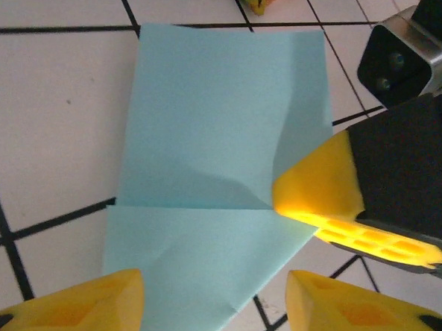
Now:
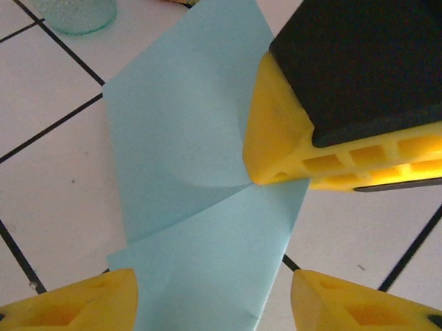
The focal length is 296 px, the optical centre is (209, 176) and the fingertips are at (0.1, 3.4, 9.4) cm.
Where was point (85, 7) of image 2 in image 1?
out of view
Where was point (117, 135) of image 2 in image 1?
[143, 88]
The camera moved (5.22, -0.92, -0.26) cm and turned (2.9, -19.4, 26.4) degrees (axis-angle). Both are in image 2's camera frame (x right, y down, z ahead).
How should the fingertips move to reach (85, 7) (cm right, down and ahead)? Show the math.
Same point in image 1: out of view, so can't triangulate
Depth by eye ≈ 20.3 cm
Right of the camera ≈ -8.6 cm
Down from the camera ≈ -11.8 cm
Offset = (right, down, depth) - fingertips = (-8.6, -11.8, 20.3) - (0.1, 3.4, 9.4) = (-8.7, -15.2, 10.9) cm
Between the fingers? no
